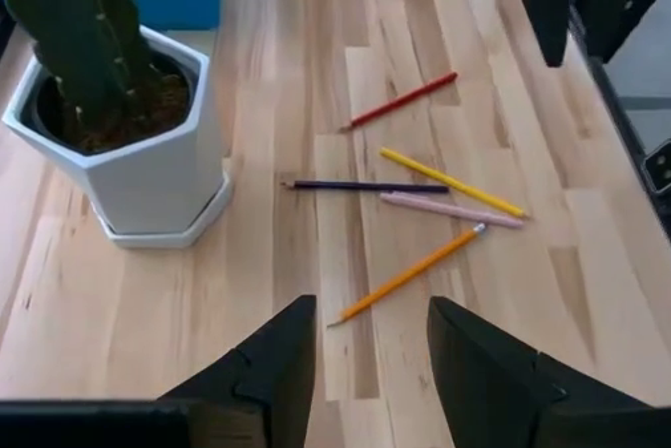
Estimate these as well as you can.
If the arm is centered on the pink stick near (415, 201) and needs to be centered on the dark pencil near (300, 185), does it move left or right in the camera view? left
If this image were shown on a transparent display and viewed from its front, is the dark pencil near (300, 185) to the left or right of the pink stick near (415, 201)? left
